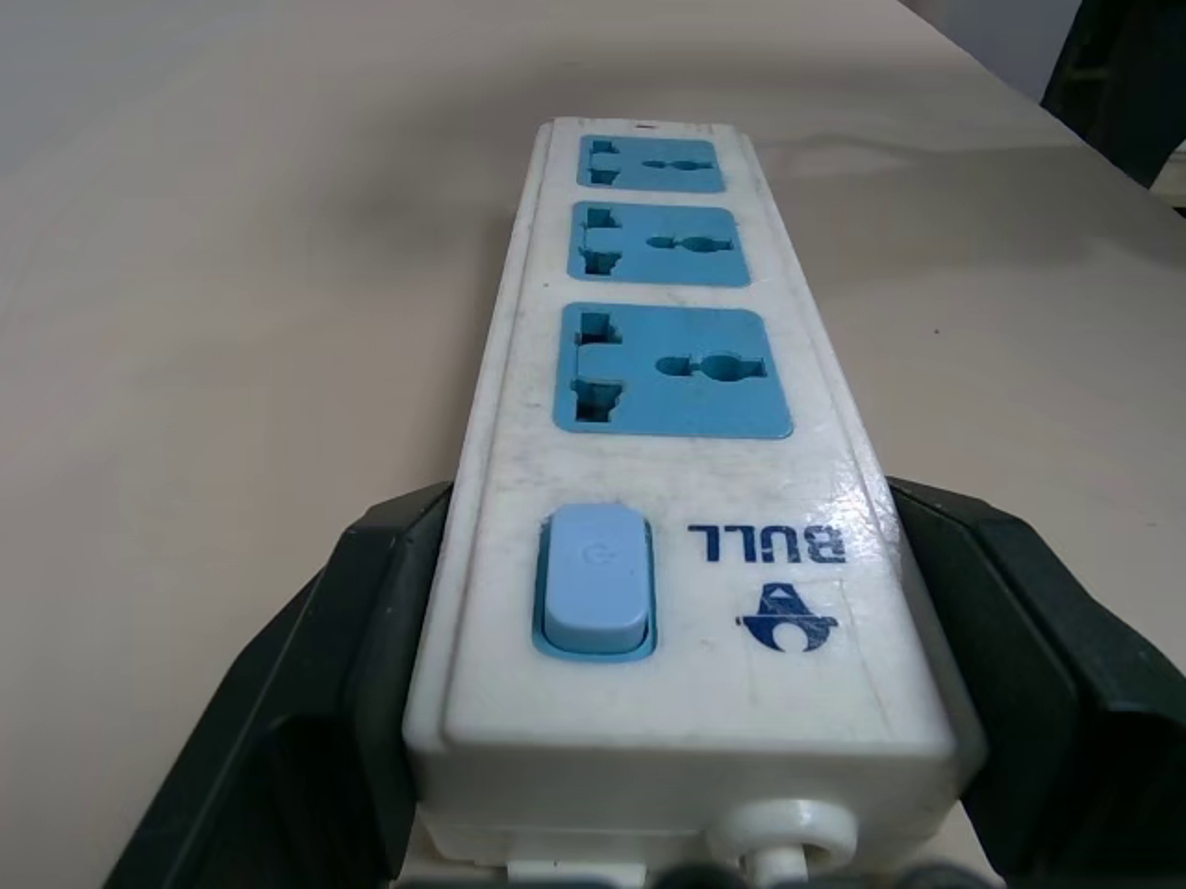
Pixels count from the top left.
**will need to grip the blue switch, how wide is it
Tell me briefly.**
Around 1.2 cm across.

